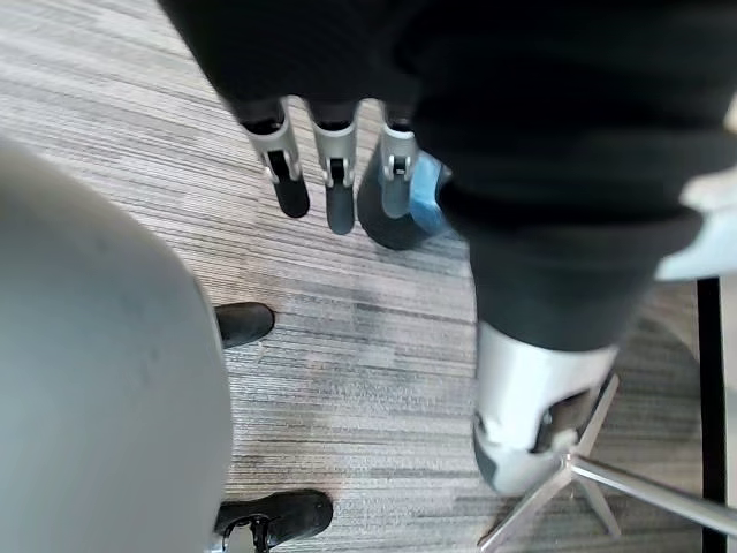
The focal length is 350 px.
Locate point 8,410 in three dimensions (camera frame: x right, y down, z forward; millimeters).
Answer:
(-89, 30, 82)

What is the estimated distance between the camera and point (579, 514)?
2.280ft

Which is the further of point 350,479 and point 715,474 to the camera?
point 715,474

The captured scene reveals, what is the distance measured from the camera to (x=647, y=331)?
32.97 inches

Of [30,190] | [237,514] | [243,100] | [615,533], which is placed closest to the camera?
[243,100]

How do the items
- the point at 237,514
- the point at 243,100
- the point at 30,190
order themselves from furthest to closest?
1. the point at 237,514
2. the point at 30,190
3. the point at 243,100

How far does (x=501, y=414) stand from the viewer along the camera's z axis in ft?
0.279

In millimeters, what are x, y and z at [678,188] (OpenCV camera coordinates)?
(40, -13, 47)

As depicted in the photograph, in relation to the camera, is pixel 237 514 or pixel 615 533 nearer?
pixel 237 514

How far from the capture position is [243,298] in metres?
0.544

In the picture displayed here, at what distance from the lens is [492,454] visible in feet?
0.315

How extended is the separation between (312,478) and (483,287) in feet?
1.884

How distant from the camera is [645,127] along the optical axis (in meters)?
0.044

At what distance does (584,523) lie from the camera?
0.696 meters

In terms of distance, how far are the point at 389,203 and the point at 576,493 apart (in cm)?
80.1

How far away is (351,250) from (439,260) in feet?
0.580

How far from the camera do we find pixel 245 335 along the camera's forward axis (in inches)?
19.84

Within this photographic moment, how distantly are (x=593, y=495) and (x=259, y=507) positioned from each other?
58.1cm

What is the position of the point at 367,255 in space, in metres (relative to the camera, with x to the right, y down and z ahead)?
(-0.022, -0.057, 0.629)

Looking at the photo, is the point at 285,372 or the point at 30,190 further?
the point at 285,372

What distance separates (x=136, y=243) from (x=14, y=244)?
47 millimetres

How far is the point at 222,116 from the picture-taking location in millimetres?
574

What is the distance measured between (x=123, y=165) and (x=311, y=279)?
31.9cm
